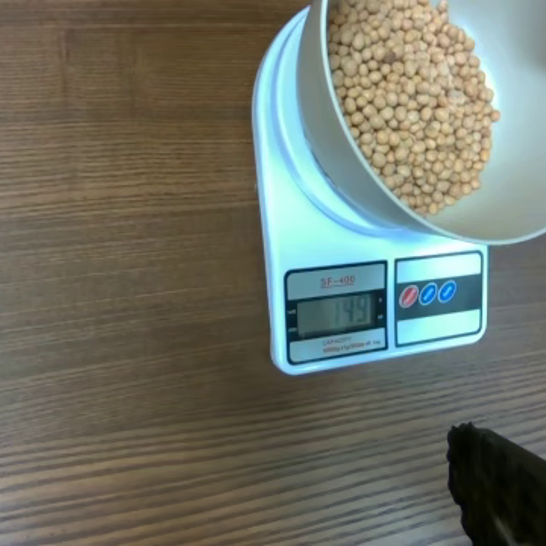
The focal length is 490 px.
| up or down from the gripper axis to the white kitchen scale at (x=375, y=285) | down |
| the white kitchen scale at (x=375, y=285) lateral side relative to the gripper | right |
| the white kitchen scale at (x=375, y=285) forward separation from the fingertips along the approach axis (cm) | 19 |
